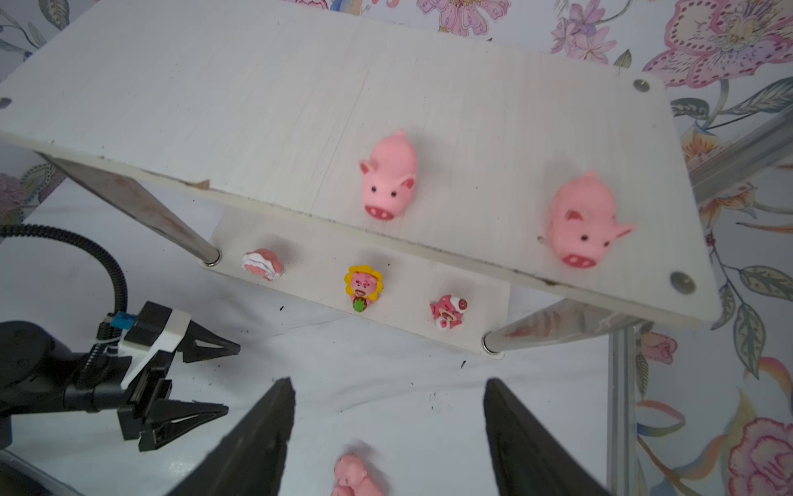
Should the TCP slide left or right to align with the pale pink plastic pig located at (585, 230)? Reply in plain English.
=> The pale pink plastic pig located at (585, 230) lies to the gripper's right.
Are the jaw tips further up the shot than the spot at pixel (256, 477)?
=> Yes.
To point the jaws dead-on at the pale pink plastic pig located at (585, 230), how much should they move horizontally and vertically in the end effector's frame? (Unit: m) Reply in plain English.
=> The in-plane displacement from the gripper axis to the pale pink plastic pig located at (585, 230) amounts to 0.102 m to the right and 0.026 m up.
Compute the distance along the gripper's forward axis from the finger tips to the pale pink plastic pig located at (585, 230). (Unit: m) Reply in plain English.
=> Ignoring sideways offset, the pale pink plastic pig located at (585, 230) is ahead of the fingertips along the tool axis by 0.064 m.
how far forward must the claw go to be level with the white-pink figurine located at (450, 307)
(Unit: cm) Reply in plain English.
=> Along where the gripper points, the separation between its tips and the white-pink figurine located at (450, 307) is 23.2 cm.
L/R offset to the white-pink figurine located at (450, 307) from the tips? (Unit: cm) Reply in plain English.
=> Lining my fingers up with the white-pink figurine located at (450, 307) takes a sideways move of 9.0 cm to the right.
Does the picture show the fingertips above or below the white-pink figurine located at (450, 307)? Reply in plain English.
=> In the picture, the fingertips are below the white-pink figurine located at (450, 307).
